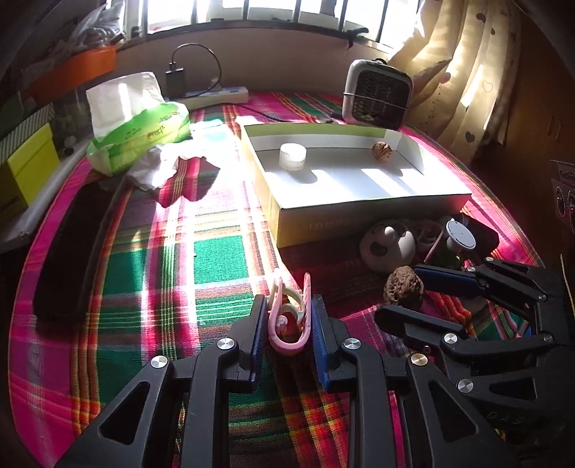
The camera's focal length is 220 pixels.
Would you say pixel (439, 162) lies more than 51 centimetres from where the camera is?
No.
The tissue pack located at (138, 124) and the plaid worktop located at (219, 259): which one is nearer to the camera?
The plaid worktop.
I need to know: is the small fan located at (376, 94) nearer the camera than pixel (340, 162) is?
No.
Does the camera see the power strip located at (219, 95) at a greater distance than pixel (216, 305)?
Yes.
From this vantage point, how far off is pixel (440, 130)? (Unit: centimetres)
60.3 centimetres.
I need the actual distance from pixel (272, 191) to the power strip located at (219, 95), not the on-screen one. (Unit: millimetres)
371 millimetres.
